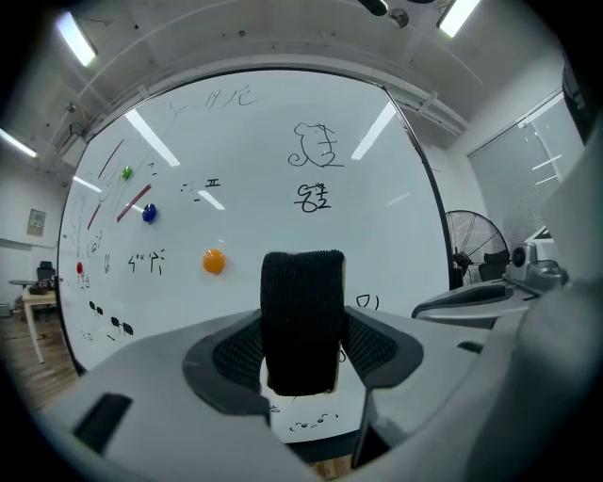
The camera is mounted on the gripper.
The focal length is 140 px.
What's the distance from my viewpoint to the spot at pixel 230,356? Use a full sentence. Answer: Looking through the camera, the spot at pixel 230,356 is about 5.9 cm away.
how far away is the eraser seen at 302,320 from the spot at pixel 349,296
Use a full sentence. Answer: The spot at pixel 349,296 and the eraser seen at 302,320 are 11.1 cm apart.
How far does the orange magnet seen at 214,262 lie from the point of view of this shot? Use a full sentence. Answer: In this image, the depth of the orange magnet seen at 214,262 is roughly 15.7 cm.
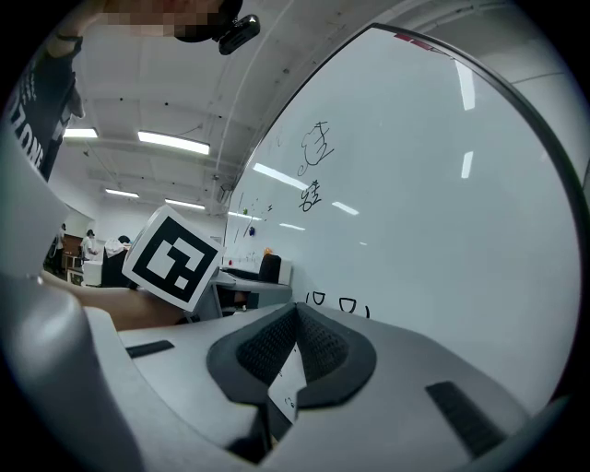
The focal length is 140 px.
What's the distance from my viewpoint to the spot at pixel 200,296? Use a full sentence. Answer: Looking through the camera, the spot at pixel 200,296 is about 9.6 cm away.
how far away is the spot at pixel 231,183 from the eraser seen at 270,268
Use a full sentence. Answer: The eraser seen at 270,268 and the spot at pixel 231,183 are 357.9 cm apart.
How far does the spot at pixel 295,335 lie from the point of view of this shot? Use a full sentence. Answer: In this image, the depth of the spot at pixel 295,335 is roughly 9.8 cm.
